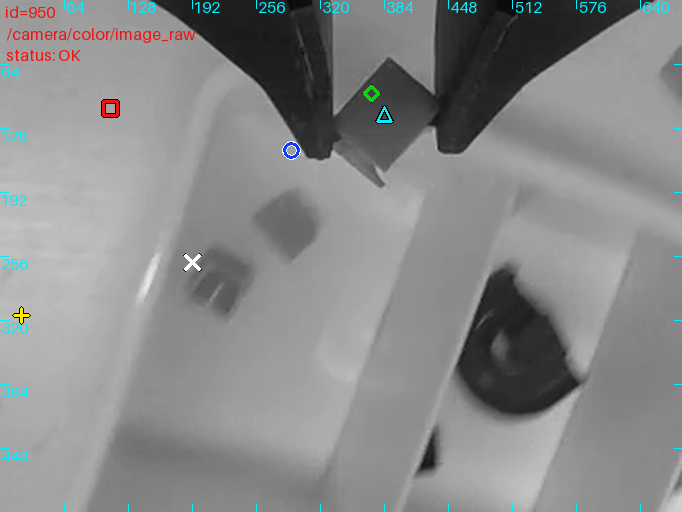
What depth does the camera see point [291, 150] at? 0.266 metres.
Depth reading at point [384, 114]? 0.137 metres.
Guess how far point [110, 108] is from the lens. 0.255 metres.
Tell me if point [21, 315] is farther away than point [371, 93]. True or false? True.
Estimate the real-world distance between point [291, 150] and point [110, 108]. 0.058 metres.
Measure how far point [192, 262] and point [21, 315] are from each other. 0.056 metres.
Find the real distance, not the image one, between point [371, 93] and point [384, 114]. 0.004 metres.
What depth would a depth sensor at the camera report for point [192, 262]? 0.264 metres.
